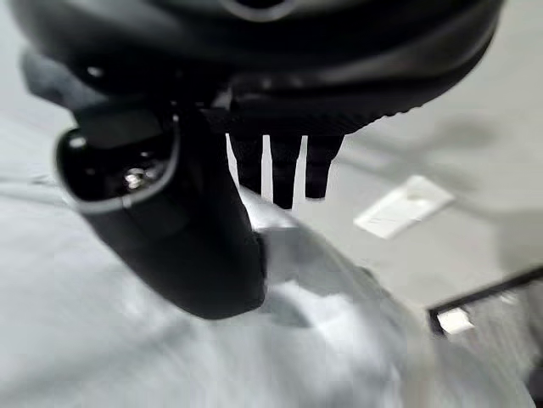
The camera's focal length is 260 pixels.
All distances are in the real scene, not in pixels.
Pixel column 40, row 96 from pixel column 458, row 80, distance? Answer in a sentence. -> Going straight from pixel column 40, row 96 to pixel column 458, row 80 covers 98 mm.
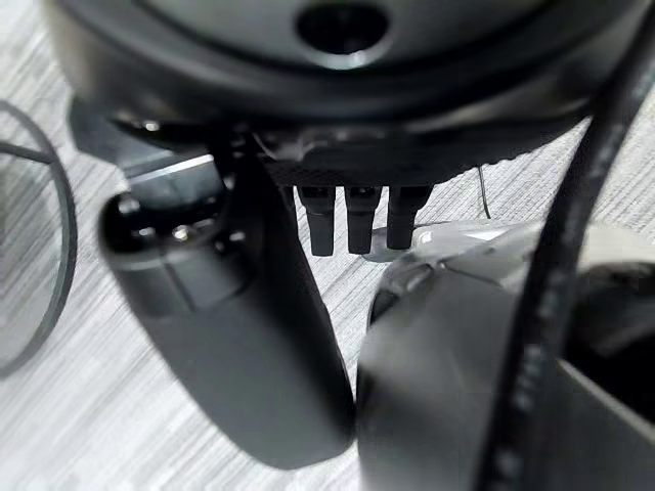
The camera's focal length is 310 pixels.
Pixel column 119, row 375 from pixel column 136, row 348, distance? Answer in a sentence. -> Going straight from pixel column 119, row 375 to pixel column 136, row 348 covers 78 mm.
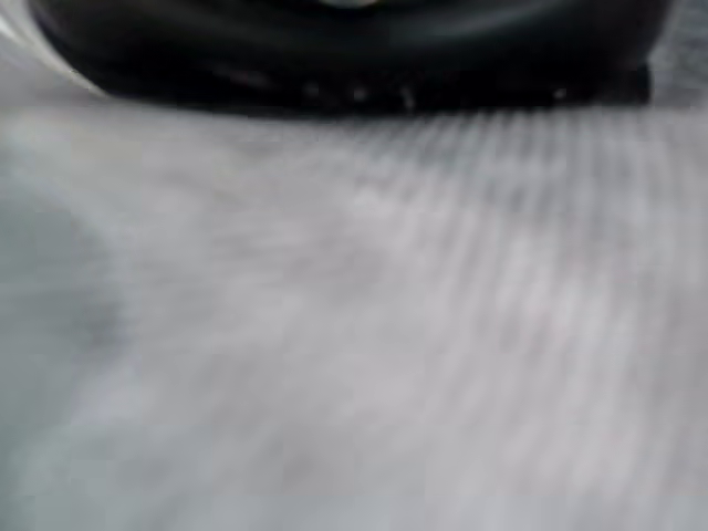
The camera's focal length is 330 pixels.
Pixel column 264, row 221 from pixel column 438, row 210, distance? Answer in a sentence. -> Going straight from pixel column 264, row 221 to pixel column 438, row 210 covers 33 mm.
